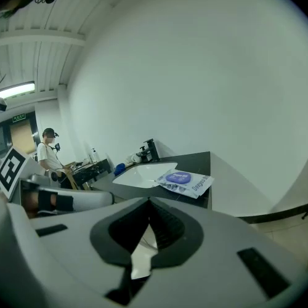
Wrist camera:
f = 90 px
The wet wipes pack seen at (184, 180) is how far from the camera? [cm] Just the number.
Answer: 31.4
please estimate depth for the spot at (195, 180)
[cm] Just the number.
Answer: 29.2
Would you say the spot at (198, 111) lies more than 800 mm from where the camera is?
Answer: no
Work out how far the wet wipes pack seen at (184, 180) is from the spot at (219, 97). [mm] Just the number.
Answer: 508
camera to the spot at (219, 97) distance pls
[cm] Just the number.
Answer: 42.6
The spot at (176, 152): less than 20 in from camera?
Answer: no
